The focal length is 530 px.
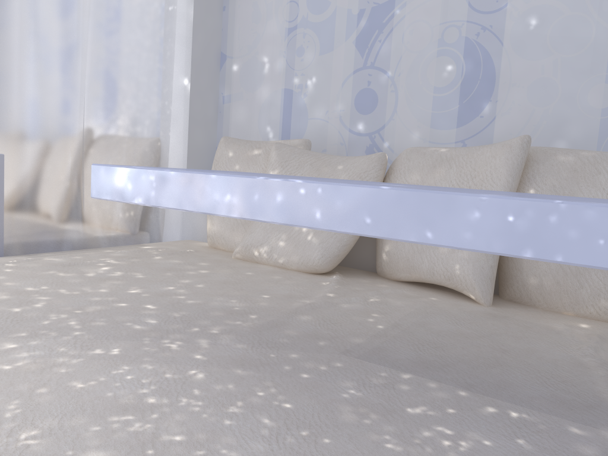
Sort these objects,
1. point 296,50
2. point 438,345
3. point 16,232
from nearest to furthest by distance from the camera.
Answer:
1. point 438,345
2. point 16,232
3. point 296,50

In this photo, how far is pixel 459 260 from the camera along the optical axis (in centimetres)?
160

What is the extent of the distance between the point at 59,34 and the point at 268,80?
91 cm

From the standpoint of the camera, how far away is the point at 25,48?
195 centimetres

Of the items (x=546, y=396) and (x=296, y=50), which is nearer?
(x=546, y=396)

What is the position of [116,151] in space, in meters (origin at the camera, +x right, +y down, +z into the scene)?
(-0.83, -0.34, 2.31)

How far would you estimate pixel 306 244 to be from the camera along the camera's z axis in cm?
186

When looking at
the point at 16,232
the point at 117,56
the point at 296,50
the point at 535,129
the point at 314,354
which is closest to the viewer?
the point at 314,354

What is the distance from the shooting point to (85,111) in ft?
7.16

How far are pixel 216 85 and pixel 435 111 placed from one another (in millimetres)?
1169

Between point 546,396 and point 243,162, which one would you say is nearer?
point 546,396

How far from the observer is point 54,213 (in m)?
2.10

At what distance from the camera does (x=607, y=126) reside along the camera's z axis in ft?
5.73

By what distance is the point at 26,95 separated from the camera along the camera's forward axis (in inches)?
77.6

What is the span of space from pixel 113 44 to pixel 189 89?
41 cm

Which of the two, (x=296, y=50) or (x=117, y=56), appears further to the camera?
(x=296, y=50)

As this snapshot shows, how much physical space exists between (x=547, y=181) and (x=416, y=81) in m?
0.75

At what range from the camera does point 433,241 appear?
628 millimetres

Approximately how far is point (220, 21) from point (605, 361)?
228 centimetres

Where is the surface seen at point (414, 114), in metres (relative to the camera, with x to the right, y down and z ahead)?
(0.44, -0.46, 2.12)

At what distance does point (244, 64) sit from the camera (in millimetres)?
2592

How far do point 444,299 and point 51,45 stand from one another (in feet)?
5.64

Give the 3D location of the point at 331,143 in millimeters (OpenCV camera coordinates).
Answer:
(120, -374, 2342)
